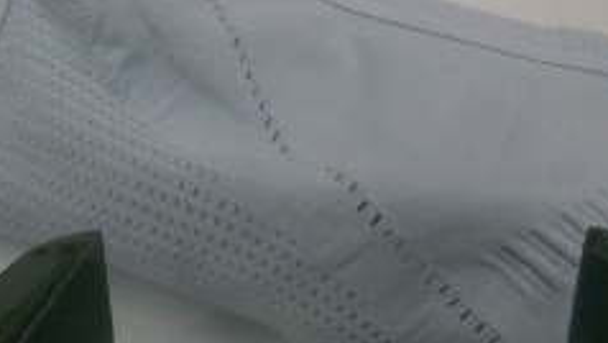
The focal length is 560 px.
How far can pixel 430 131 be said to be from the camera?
14.5 cm

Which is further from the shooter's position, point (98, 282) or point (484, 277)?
point (484, 277)

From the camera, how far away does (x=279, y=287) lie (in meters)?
0.132

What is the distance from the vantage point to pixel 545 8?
0.272m

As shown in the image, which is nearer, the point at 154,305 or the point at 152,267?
the point at 152,267

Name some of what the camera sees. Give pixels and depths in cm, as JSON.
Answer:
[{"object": "perforated fabric", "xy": [295, 147], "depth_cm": 13.6}]

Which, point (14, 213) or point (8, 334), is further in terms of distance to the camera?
point (14, 213)

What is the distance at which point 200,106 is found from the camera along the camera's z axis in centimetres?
14.0

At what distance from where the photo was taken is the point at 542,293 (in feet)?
0.377

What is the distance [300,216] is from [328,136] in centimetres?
2.3

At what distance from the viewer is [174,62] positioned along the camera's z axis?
141 millimetres

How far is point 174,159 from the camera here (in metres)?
0.130

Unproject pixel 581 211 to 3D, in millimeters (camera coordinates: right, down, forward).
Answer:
(61, 9, 123)

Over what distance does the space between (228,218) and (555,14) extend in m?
0.215

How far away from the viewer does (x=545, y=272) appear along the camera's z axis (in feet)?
0.378

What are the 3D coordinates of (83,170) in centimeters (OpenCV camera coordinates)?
(-5.3, 0.0, 13.3)

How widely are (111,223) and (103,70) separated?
0.038 metres
